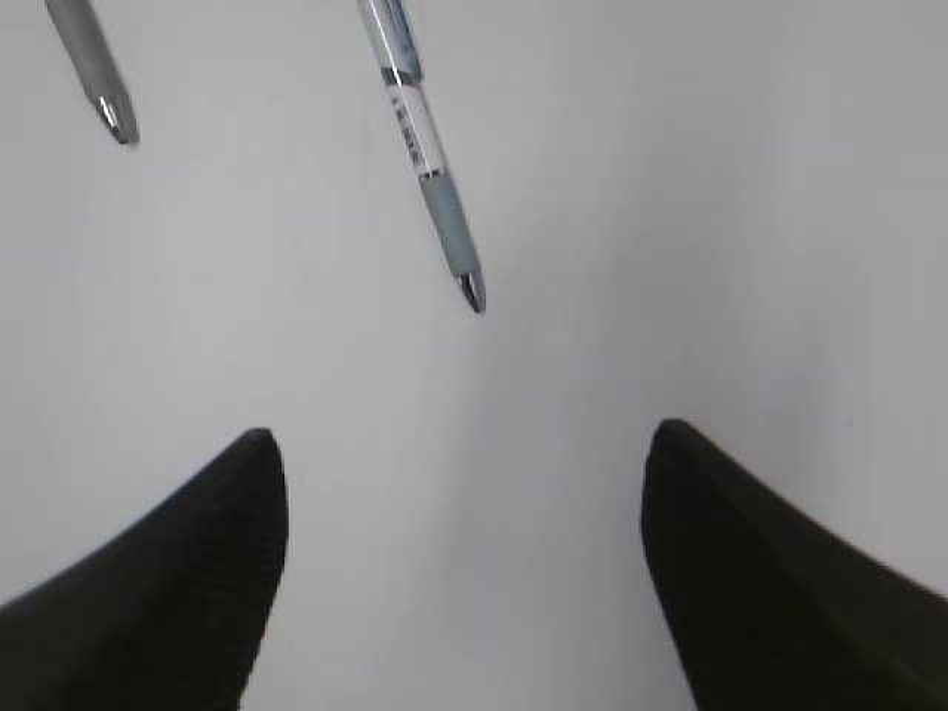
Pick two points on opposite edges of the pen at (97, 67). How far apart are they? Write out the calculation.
Physical size ≈ 1.2 cm
Opposite edges: (79, 76), (113, 61)
Size in pixels = sqrt((113 - 79)^2 + (76 - 61)^2) = 37 px
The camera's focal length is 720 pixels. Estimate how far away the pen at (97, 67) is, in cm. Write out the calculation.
Depth = focal length * physical size / size in pixels = 720 * 1.2 / 37 = 23.4 cm
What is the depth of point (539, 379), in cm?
28.5
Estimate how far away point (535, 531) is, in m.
0.293
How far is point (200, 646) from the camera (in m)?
0.086
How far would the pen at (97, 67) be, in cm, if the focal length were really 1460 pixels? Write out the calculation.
Depth = focal length * physical size / size in pixels = 1460 * 1.2 / 37 = 47.4 cm
